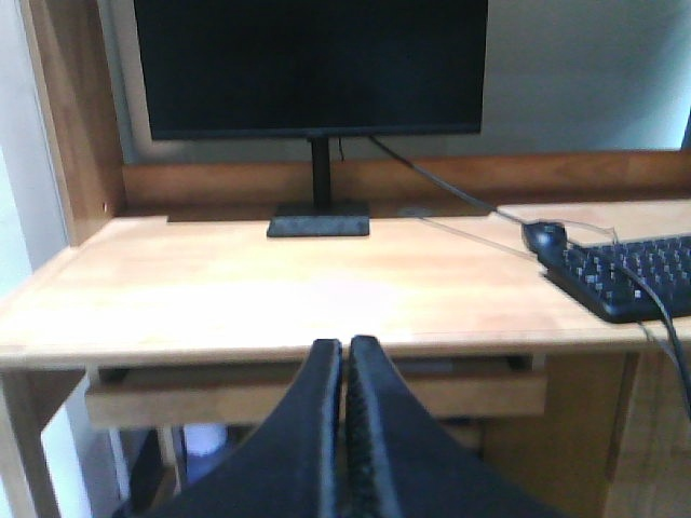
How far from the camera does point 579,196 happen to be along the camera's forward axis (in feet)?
3.40

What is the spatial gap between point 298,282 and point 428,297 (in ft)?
0.57

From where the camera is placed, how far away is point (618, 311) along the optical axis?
0.59 metres

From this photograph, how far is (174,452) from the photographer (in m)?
1.22

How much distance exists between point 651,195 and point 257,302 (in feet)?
2.62

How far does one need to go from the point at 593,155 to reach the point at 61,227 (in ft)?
3.18

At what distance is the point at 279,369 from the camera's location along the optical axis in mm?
619

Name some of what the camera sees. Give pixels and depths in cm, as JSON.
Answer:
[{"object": "black keyboard", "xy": [671, 272], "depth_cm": 64.8}, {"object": "monitor", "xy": [307, 64], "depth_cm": 82.8}, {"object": "mouse", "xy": [545, 232], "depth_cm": 78.5}]

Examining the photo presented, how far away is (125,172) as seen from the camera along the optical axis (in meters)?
1.03

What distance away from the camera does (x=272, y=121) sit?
86.1 centimetres

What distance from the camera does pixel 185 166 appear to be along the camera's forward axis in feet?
3.37

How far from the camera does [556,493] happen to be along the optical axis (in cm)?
81.6

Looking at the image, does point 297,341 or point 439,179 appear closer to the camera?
point 297,341

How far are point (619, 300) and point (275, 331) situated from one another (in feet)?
1.25

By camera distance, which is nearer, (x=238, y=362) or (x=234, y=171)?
(x=238, y=362)

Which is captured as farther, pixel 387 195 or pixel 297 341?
pixel 387 195

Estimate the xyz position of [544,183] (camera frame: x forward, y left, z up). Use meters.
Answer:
(1.054, -0.385, 0.113)

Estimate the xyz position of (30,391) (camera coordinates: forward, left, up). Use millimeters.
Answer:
(660, 388, -183)
